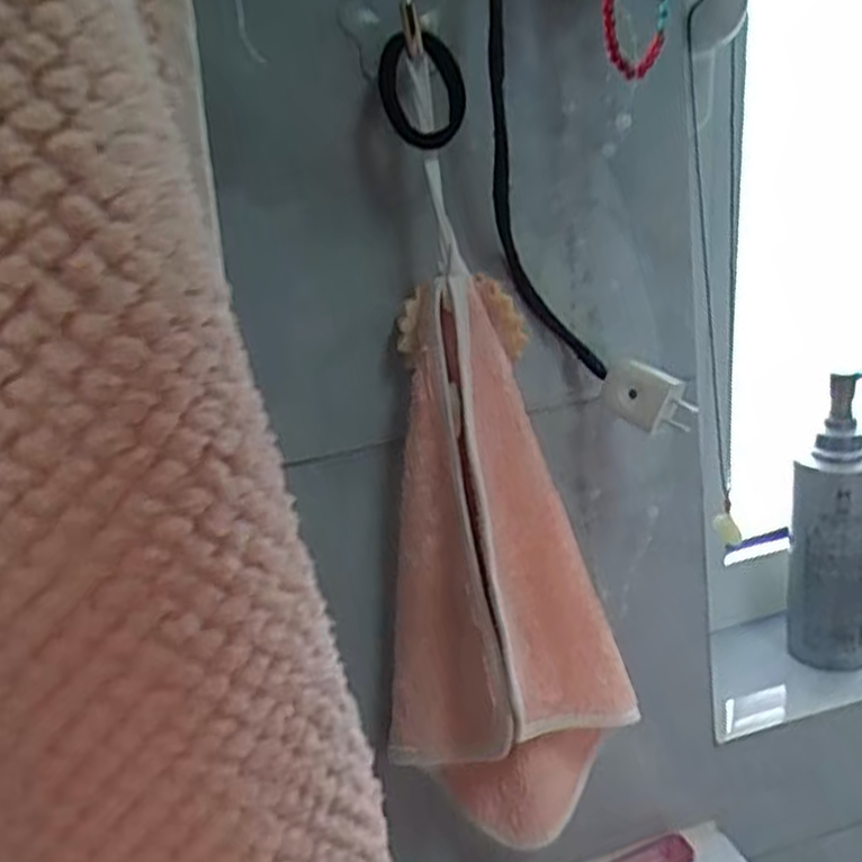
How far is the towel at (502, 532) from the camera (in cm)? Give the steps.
Endpoints: (509, 296), (495, 839)
Real size: about 31.7 cm
Apparent size = sqrt((509 - 495)^2 + (839 - 296)^2) = 543 px
Focal length: about 900 px
Depth = focal length * real size / apparent size = 900 * 31.7 / 543 = 52.5 cm
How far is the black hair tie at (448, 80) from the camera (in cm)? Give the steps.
Endpoints: (424, 31), (424, 151)
Real size: about 6.2 cm
Apparent size = 151 - 31 = 120 px
Depth = focal length * real size / apparent size = 900 * 6.2 / 120 = 46.5 cm
